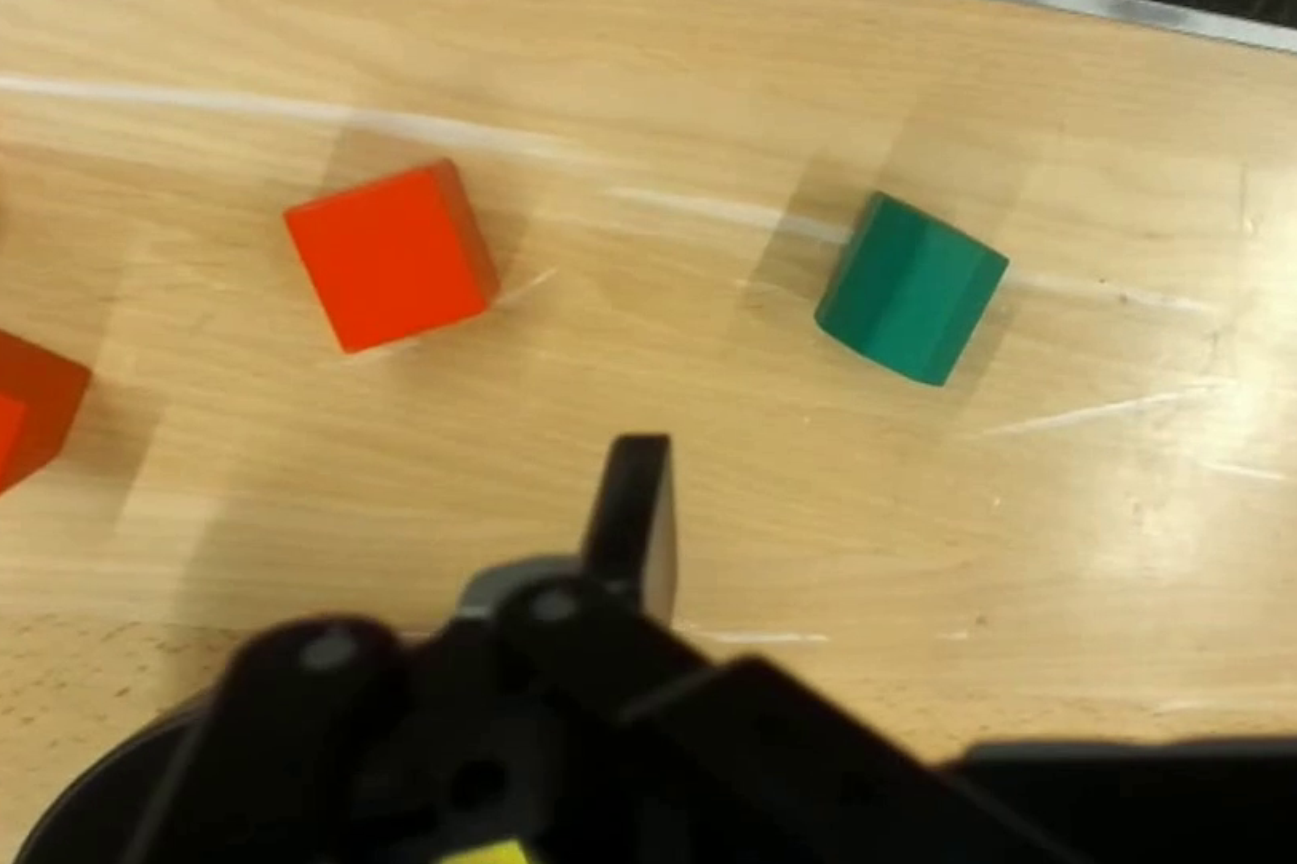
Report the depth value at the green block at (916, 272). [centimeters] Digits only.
29.8
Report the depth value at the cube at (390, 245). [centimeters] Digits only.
28.4
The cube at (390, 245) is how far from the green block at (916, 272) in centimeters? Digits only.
12.9
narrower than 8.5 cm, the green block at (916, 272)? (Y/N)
Y
